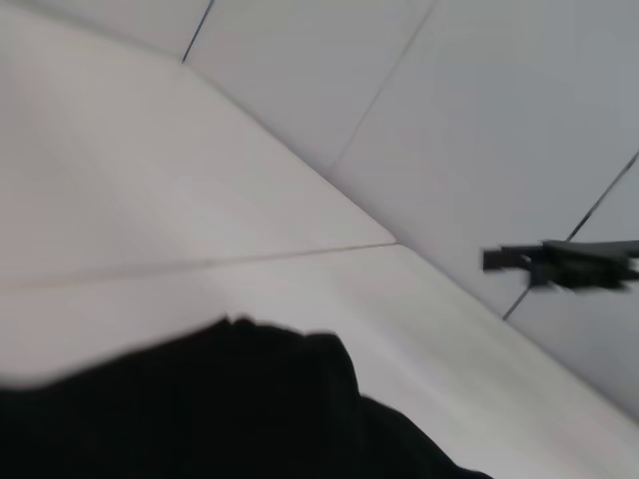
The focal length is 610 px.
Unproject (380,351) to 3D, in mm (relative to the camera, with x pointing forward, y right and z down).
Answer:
(614, 69, 110)

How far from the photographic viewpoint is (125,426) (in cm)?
36.1

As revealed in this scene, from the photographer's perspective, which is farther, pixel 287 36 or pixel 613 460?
pixel 287 36

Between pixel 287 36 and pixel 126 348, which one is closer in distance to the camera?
pixel 126 348

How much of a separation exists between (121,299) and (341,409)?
19.1 centimetres

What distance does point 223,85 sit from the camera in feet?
3.76

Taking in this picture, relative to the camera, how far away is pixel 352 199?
1027 mm

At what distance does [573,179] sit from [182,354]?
2.082ft

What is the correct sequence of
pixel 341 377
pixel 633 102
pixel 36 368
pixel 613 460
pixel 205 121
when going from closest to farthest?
pixel 36 368 → pixel 341 377 → pixel 613 460 → pixel 633 102 → pixel 205 121

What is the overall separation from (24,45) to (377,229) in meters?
0.56

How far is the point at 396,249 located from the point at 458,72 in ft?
0.93

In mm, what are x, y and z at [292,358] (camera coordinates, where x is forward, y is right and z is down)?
(510, -17, 97)

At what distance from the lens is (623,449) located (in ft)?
2.38

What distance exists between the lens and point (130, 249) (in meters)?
0.53

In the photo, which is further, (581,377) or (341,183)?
(341,183)

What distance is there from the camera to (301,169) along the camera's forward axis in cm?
101.5

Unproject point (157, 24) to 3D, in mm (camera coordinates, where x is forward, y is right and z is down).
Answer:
(1088, -275, -389)

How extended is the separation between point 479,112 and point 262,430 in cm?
65.2

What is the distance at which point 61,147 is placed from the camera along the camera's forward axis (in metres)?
0.61

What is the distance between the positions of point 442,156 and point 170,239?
0.52m

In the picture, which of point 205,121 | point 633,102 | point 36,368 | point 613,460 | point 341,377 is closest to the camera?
point 36,368

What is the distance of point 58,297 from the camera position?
42.6 centimetres

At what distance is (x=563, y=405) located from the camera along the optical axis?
74.3 centimetres
